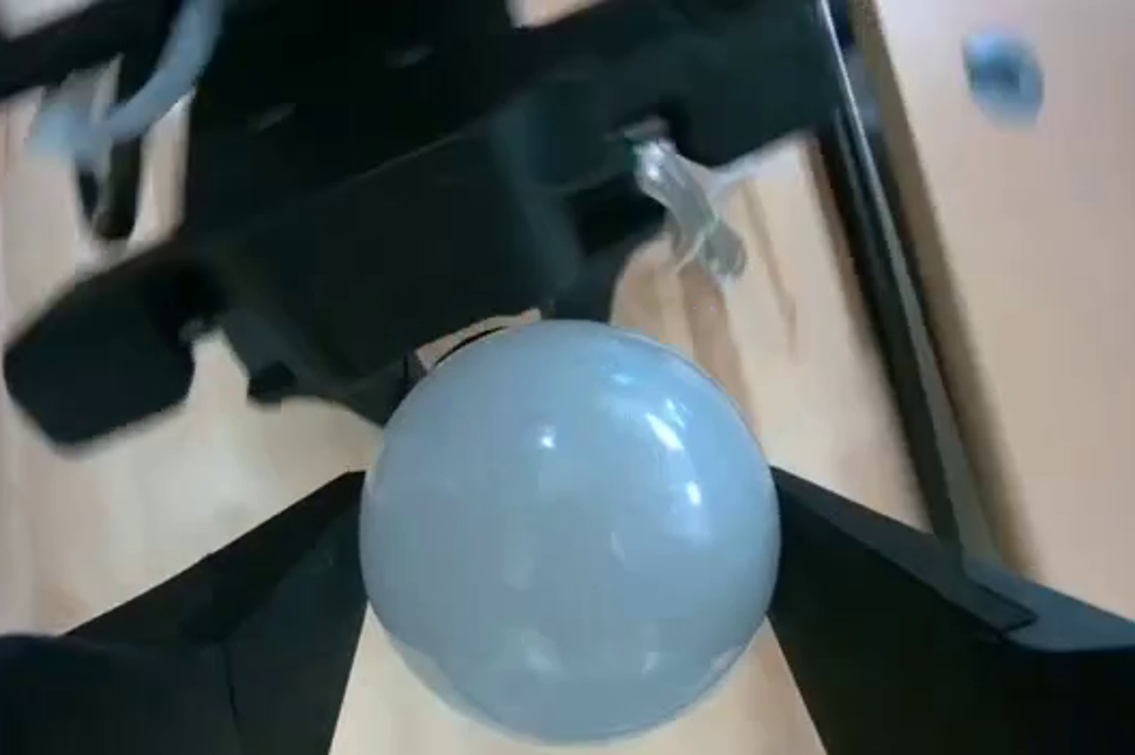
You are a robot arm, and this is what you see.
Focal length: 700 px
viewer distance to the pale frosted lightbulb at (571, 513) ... 8.6 cm
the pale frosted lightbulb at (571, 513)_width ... 5.6 cm
